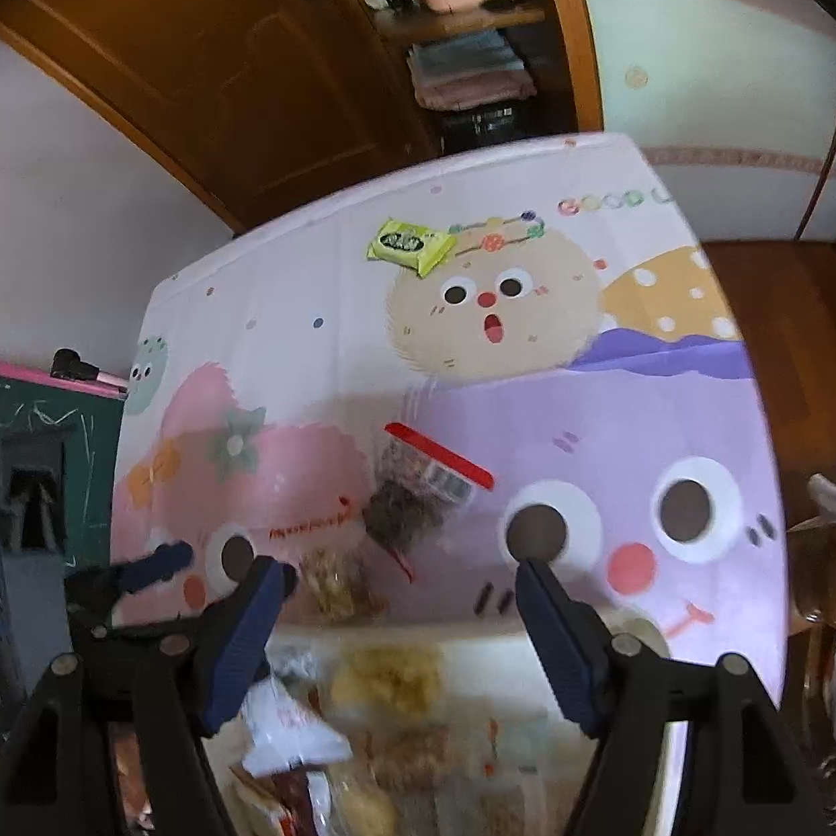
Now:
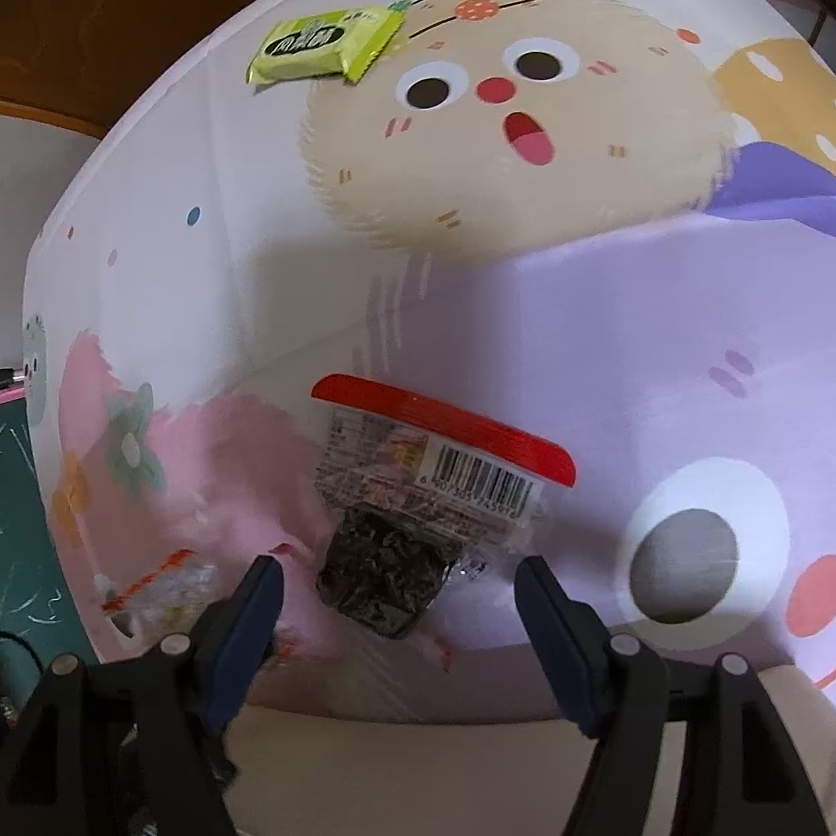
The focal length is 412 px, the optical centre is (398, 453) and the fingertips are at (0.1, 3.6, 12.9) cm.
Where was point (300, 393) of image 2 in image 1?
[365, 430]
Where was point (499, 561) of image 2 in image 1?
[450, 522]
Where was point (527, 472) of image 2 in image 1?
[471, 481]
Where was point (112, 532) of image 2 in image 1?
[191, 497]
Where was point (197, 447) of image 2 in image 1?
[289, 450]
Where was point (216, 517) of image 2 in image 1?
[291, 489]
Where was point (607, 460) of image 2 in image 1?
[506, 478]
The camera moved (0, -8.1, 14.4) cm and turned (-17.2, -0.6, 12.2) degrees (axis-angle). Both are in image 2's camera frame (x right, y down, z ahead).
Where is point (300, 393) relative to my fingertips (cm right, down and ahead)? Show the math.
In image 1: (365, 430)
Lens distortion: small
Corrected for the turn = (365, 430) rotated by (17.2, 0.6, -12.2) degrees = (349, 309)
Disparity in y = 309 - 393 = -84 px
Pixels from centre = 309 - 453 = -144 px
Depth = (focal length · move down - pixels from centre · move ahead) / disparity = (412 · (-8.1) - (-144) · 14.4) / (-84) = (-3337.2 - (-2073.6)) / (-84) = -1263.6 / (-84) = 15.0 cm
Right of the camera = (x - centre x) · depth / focal length = (300 - 398) · 15.0 / 412 = -3.6 cm
Down from the camera = (y - centre y) · depth / focal length = (393 - 453) · 15.0 / 412 = -2.2 cm
From the fingertips = (right, down, depth) - fingertips = (-3.6, -2.2, 15.0) - (0.1, 3.6, 12.9) = (-3.7, -5.8, 2.1) cm
If I closed now, would that point be between the fingertips? no
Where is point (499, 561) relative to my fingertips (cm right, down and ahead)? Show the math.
In image 1: (450, 522)
Lens distortion: small
Corrected for the turn = (450, 522) rotated by (17.2, 0.6, -12.2) degrees = (455, 385)
Disparity in y = 385 - 561 = -176 px
Pixels from centre = 385 - 453 = -68 px
Depth = (focal length · move down - pixels from centre · move ahead) / disparity = (412 · (-8.1) - (-68) · 14.4) / (-176) = (-3337.2 - (-979.2)) / (-176) = -2358 / (-176) = 13.4 cm
Right of the camera ≈ 3.4 cm
Down from the camera ≈ 3.7 cm
From the fingertips = (right, down, depth) - fingertips = (3.4, 3.7, 13.4) - (0.1, 3.6, 12.9) = (3.3, 0.1, 0.5) cm
If I closed now, would that point be between the fingertips? maybe
